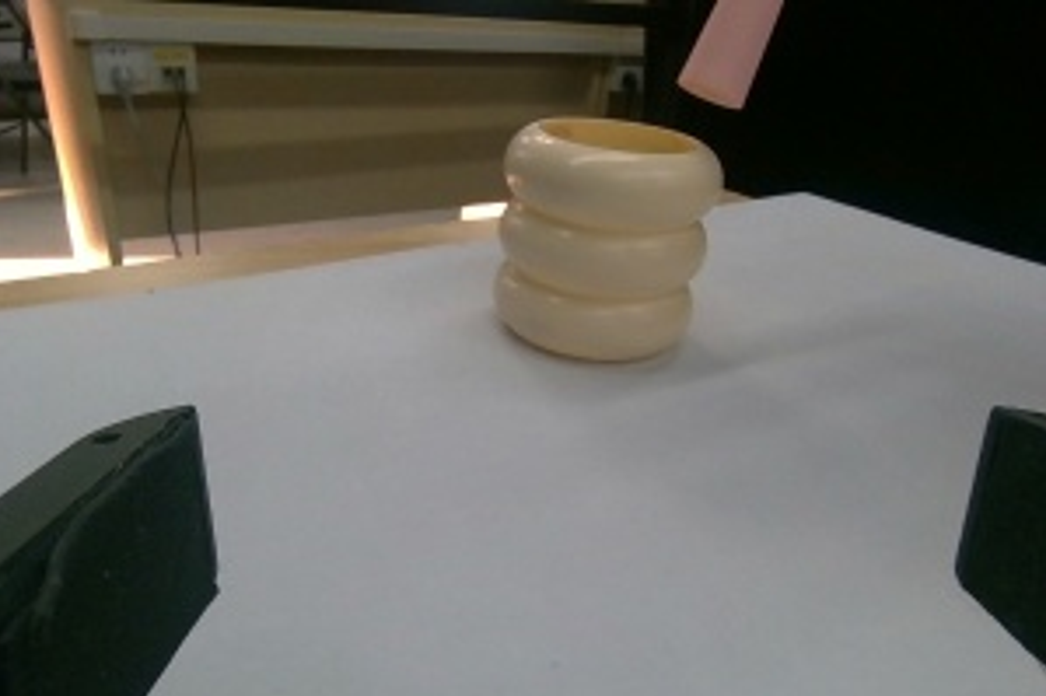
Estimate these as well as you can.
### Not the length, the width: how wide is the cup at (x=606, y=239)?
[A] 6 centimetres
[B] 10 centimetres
B

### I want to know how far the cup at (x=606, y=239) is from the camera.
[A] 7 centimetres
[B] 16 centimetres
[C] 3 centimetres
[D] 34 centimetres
D

